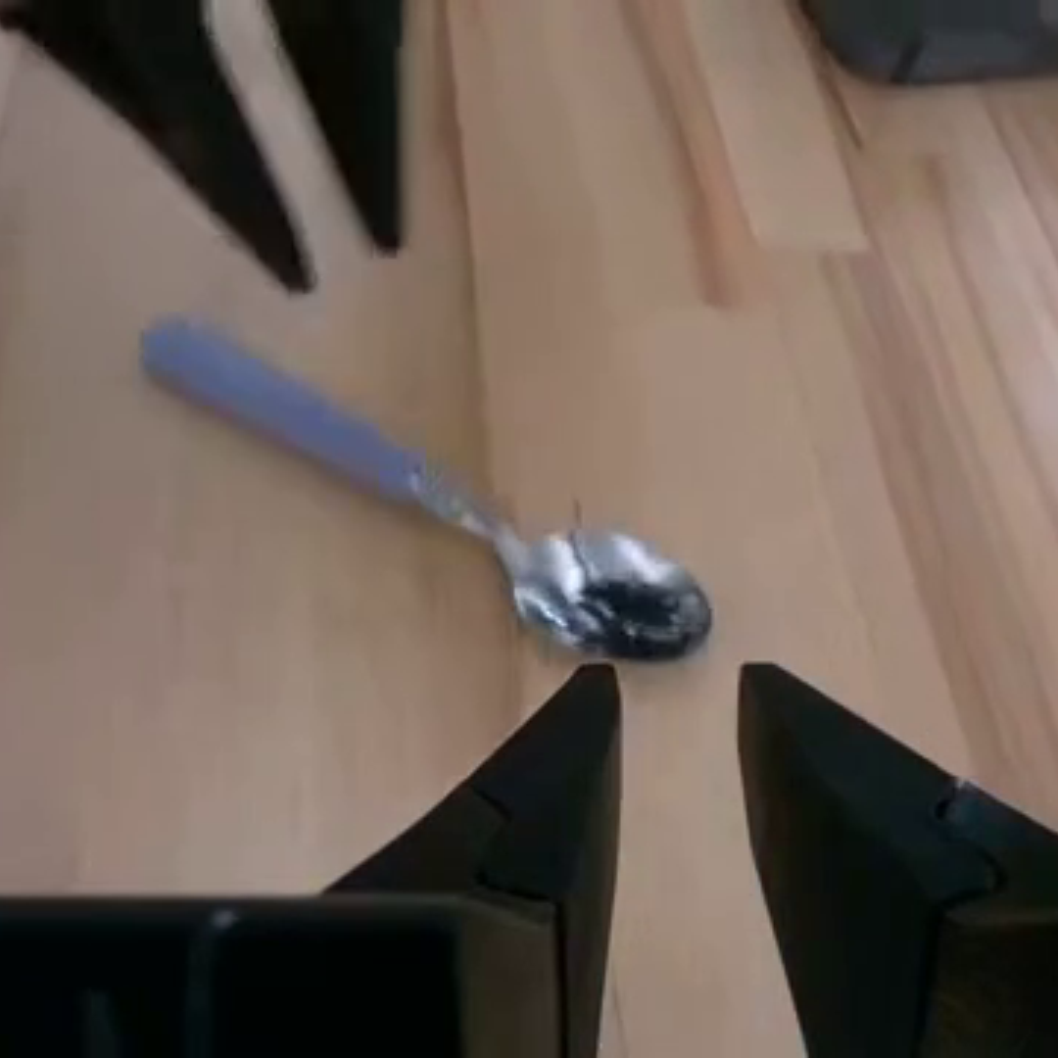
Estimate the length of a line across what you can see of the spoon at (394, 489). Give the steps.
Actual size: about 16.2 cm
Edges: (145, 366), (701, 641)
Size in pixels = sqrt((701 - 145)^2 + (641 - 366)^2) = 620 px
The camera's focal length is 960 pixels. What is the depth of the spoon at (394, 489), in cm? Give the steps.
Depth = focal length * actual size / size in pixels = 960 * 16.2 / 620 = 25.1 cm
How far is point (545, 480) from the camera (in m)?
0.255
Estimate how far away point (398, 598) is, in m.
0.232
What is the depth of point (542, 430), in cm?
26.2
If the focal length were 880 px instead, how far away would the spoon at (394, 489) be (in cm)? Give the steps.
Depth = focal length * actual size / size in pixels = 880 * 16.2 / 620 = 23.0 cm
